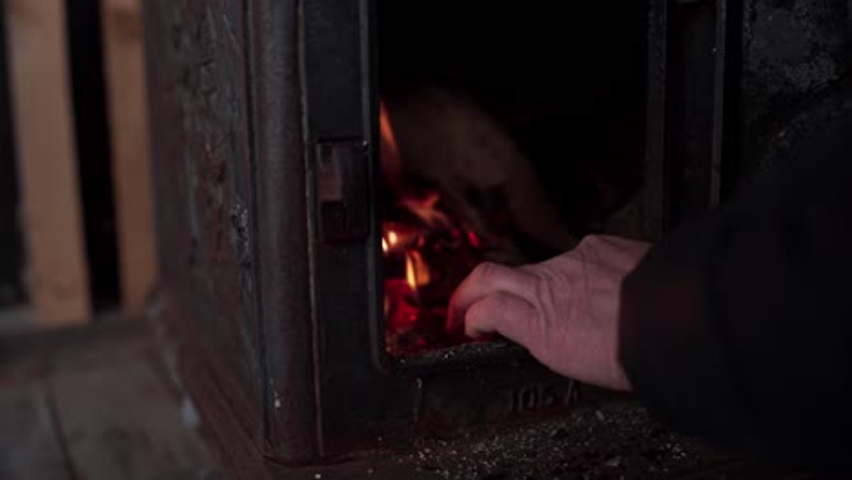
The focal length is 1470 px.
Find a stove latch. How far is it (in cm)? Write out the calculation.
Position in the image: (343, 191)
Edges: (341, 140), (344, 240)
Size in the image = √((344 - 341)² + (240 - 140)²) = 100 px
Real size ≈ 6.1 cm
Distance = focal length · real size / size in the image = 1470 · 6.1 / 100 = 89.7 cm
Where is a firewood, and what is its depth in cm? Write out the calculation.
Position in the image: (474, 168)
Edges: (395, 95), (563, 250)
Size in the image = √((563 - 395)² + (250 - 95)²) = 229 px
Real size ≈ 17.6 cm
Distance = focal length · real size / size in the image = 1470 · 17.6 / 229 = 113.0 cm
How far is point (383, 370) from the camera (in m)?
0.929
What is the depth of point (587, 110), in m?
1.156
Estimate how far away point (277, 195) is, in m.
0.899
